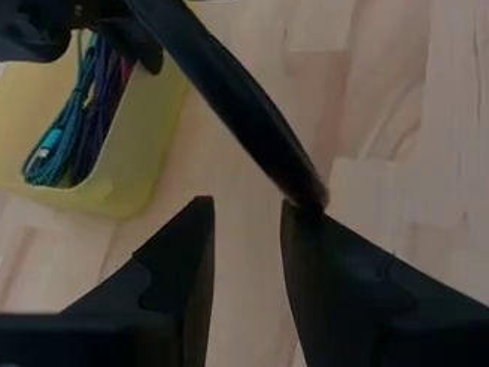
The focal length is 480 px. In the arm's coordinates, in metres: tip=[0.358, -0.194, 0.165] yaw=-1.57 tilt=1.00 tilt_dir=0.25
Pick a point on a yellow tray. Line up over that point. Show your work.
Yellow tray: at (32, 91)
Going straight down, the gripper lands at: (355, 359)
Offset right in the image ≈ -0.215 m
Offset up in the image ≈ 0.204 m
Image right, in the arm's axes = (cos(yaw), sin(yaw)) = (cos(-1.57), sin(-1.57)) = (0.001, -1.000)
Image up, in the arm's axes = (-sin(yaw), cos(yaw)) = (1.000, 0.001)
Move = offset right × image right + offset up × image up = -0.215 × (0.001, -1.000) + 0.204 × (1.000, 0.001) = (0.204, 0.215) m
Target = tip + move = (0.358, -0.194) + (0.204, 0.215) = (0.562, 0.021) m
Length of the move = √(0.204² + 0.215²) = 0.296 m
Lined up before moving (within 0.02 m)? 0.296 ≥ 0.02, so no
